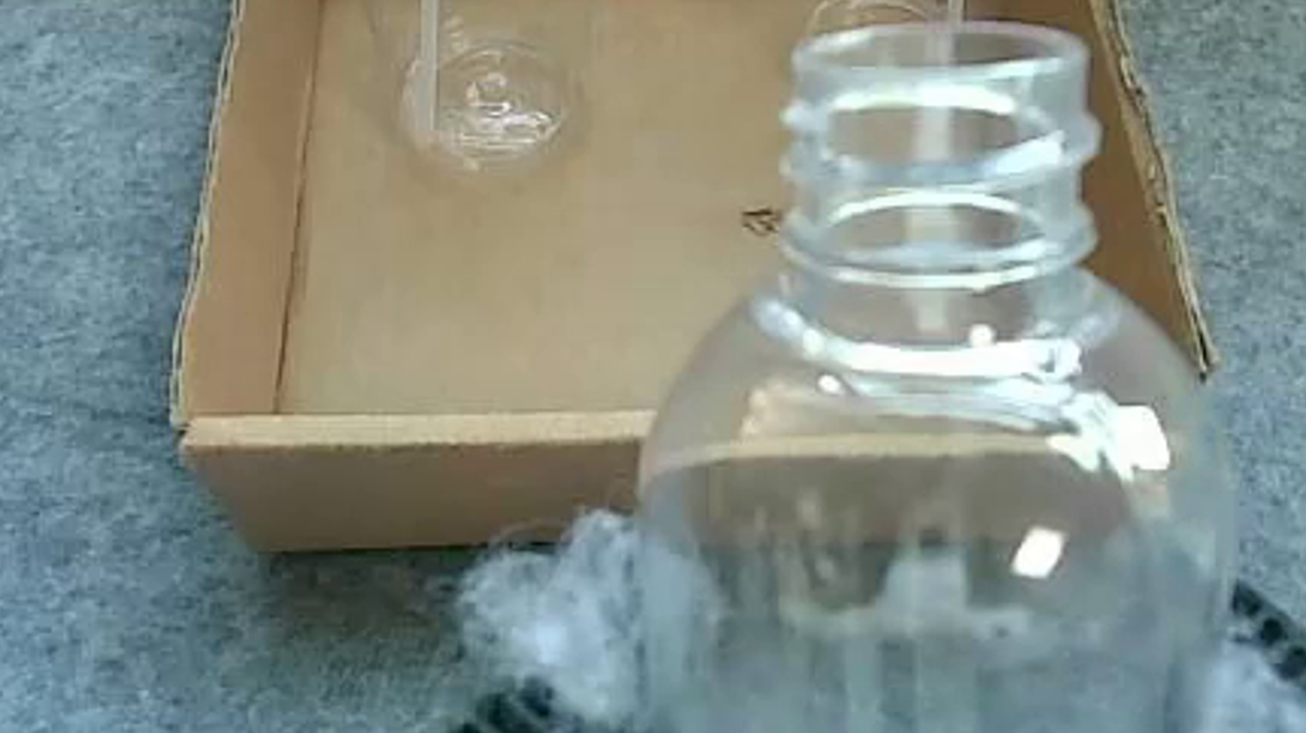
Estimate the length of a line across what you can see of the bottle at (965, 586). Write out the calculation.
Physical size ≈ 4.7 cm
Edge pixels: (640, 586), (1228, 586)
Size in pixels = 1228 - 640 = 588 px
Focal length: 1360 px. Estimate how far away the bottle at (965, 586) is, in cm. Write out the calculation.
Depth = focal length · physical size / size in pixels = 1360 · 4.7 / 588 = 10.9 cm
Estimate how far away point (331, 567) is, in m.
0.234
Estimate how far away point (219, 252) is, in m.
0.224
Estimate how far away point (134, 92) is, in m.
0.286
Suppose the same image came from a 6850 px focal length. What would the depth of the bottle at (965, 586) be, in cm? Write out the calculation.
Depth = focal length · physical size / size in pixels = 6850 · 4.7 / 588 = 54.8 cm
